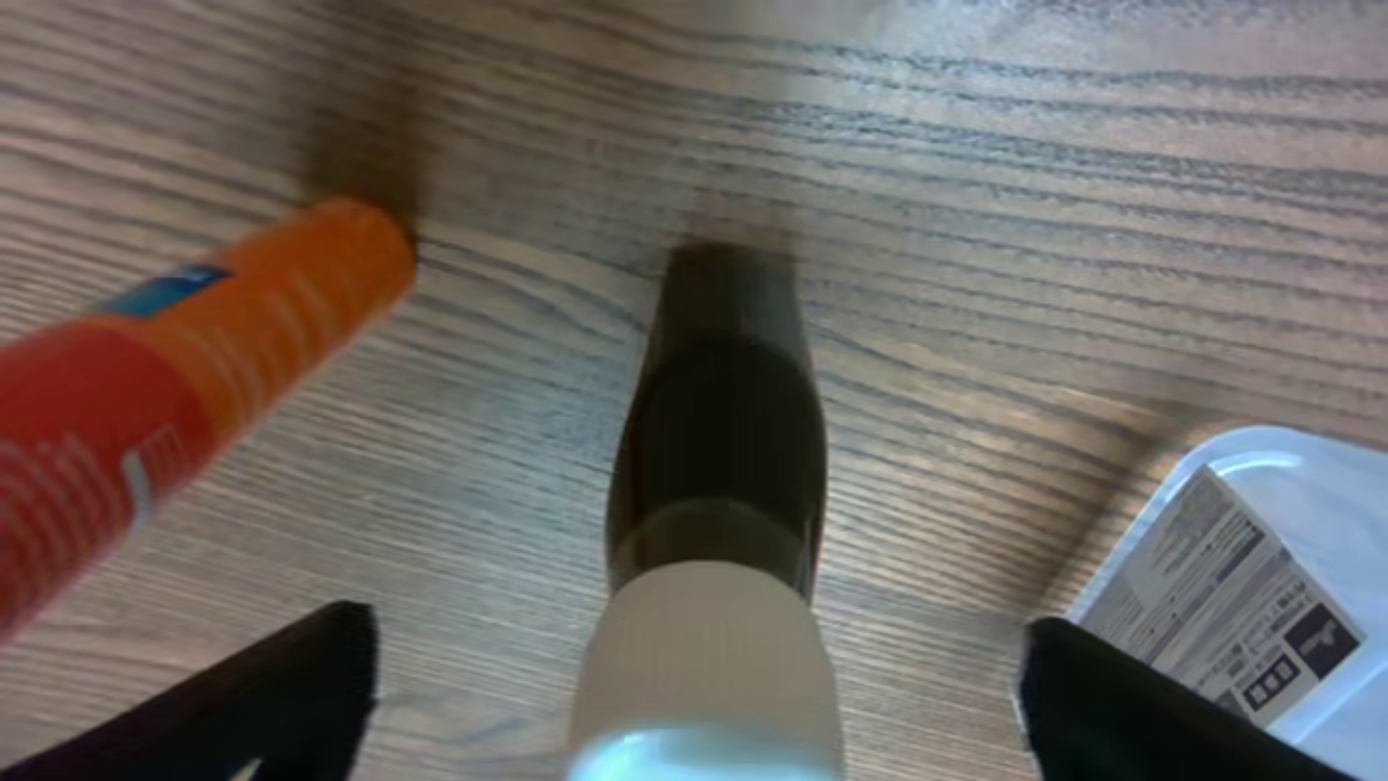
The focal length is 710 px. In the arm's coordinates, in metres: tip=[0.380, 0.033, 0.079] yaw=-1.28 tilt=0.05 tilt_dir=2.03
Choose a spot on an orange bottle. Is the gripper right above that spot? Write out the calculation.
Orange bottle: pixel (137, 387)
Going straight down, the gripper lands at: (711, 374)
Error right in the picture ≈ -0.072 m
Error up in the picture ≈ 0.032 m
Picture right, in the arm's axes = (cos(yaw), sin(yaw)) = (cos(-1.28), sin(-1.28)) = (0.287, -0.958)
Picture up, in the arm's axes = (-sin(yaw), cos(yaw)) = (0.958, 0.287)
Move = error right × picture right + error up × picture up = -0.072 × (0.287, -0.958) + 0.032 × (0.958, 0.287) = (0.010, 0.078) m
Goal = tip + move = (0.380, 0.033) + (0.010, 0.078) = (0.390, 0.111) m
Length of the move = √(0.010² + 0.078²) = 0.079 m
Lined up (within 0.02 m)? 0.079 ≥ 0.02, so no
